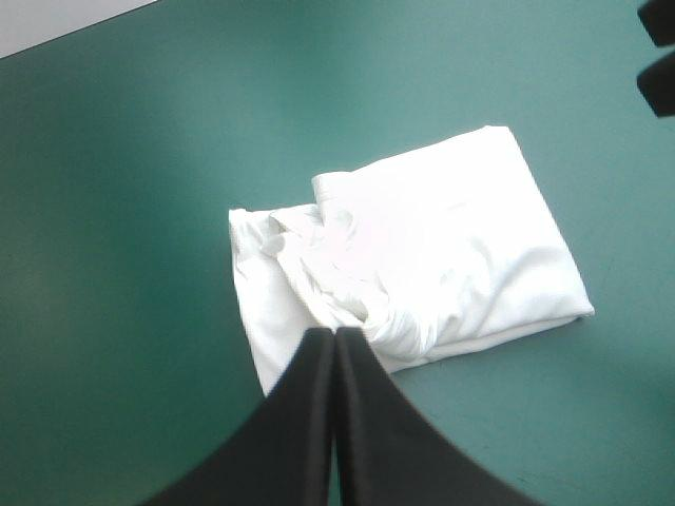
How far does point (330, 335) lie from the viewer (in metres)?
0.110

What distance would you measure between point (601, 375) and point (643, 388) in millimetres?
31

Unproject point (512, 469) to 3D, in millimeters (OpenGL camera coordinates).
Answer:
(129, -175, -379)

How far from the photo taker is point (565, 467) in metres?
0.379

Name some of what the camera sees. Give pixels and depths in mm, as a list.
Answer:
- T-shirt [422, 264]: 433 mm

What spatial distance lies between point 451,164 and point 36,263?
36.7 centimetres

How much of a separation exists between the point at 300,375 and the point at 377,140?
403mm

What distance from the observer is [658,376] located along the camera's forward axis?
15.74 inches

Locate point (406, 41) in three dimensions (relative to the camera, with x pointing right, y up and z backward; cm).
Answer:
(7.3, 18.4, -52.0)

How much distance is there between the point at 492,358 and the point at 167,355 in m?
0.254

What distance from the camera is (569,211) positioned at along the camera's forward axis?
449 mm

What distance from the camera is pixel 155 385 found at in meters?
0.405

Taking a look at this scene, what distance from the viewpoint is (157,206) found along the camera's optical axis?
460 millimetres

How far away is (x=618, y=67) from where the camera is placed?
0.501 meters

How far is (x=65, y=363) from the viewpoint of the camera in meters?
0.413
